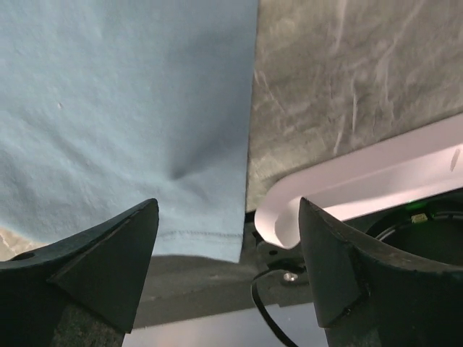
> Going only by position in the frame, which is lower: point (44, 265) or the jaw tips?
point (44, 265)
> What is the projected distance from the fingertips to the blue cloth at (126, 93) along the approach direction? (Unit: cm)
2.9
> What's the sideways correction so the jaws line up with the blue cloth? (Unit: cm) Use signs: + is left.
4.6
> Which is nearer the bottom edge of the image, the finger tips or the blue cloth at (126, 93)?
the finger tips
